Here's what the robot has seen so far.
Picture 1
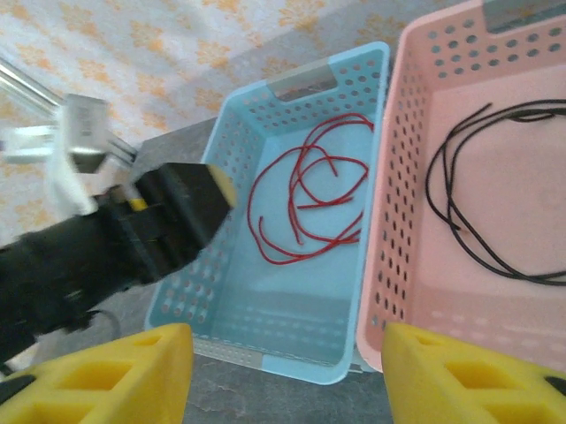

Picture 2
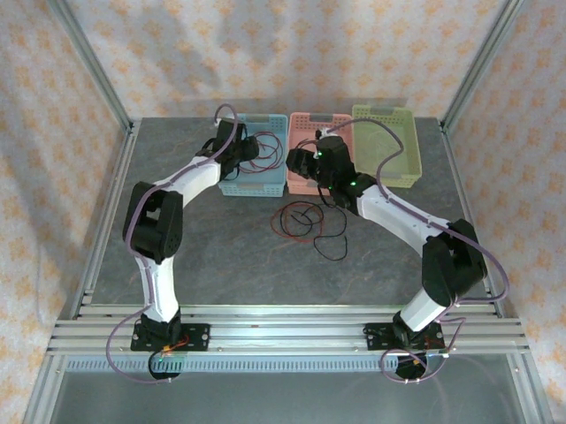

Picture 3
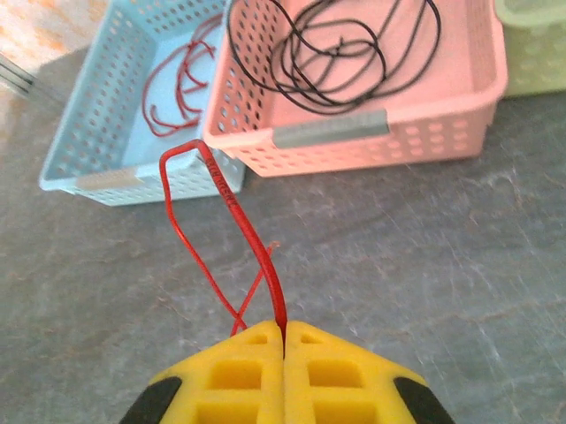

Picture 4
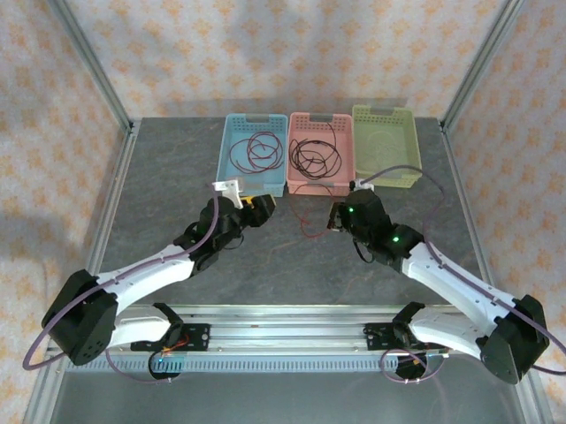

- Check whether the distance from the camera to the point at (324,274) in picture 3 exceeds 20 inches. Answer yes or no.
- No.
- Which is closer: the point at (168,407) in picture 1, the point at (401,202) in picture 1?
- Of the point at (168,407) in picture 1 and the point at (401,202) in picture 1, the shallower in depth is the point at (168,407) in picture 1.
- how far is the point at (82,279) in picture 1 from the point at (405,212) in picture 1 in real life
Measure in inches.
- The point at (405,212) in picture 1 and the point at (82,279) in picture 1 sit about 9.2 inches from each other.
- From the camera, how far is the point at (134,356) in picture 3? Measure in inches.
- Measured from the camera, the point at (134,356) in picture 3 is 12.9 inches away.
